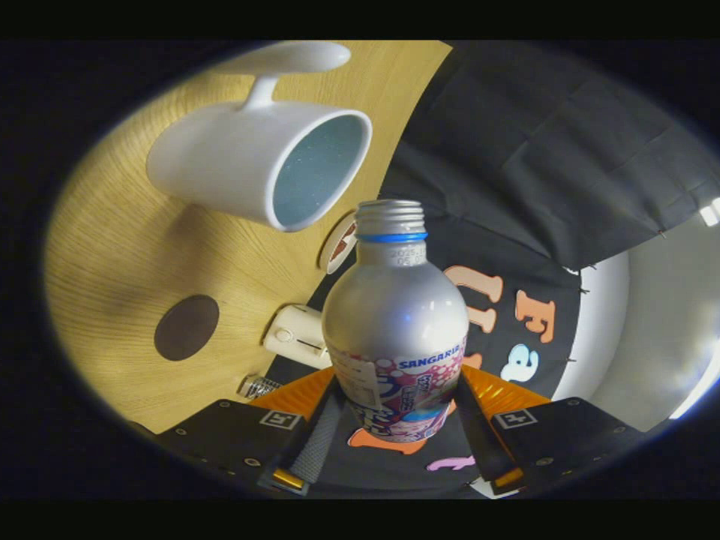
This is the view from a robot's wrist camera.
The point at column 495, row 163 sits 71.2 centimetres from the camera.
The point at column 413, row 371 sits 8.8 centimetres from the camera.
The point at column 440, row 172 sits 85.9 centimetres from the camera.
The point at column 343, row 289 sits 10.1 centimetres from the camera.
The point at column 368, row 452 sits 69.2 centimetres from the camera.
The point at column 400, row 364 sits 8.6 centimetres from the camera.
